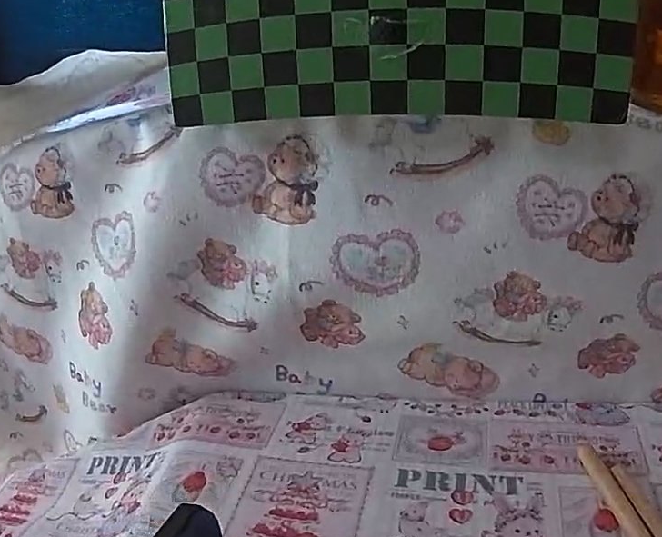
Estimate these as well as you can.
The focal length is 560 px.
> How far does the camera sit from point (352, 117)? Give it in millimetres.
approximately 220 millimetres
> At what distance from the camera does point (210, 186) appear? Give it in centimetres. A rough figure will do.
approximately 24 centimetres
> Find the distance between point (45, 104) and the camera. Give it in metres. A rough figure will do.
approximately 0.28 metres
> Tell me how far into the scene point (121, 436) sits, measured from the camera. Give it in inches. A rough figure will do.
approximately 12 inches
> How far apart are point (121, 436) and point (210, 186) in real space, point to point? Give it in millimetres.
approximately 156 millimetres
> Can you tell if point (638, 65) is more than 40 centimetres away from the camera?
nope
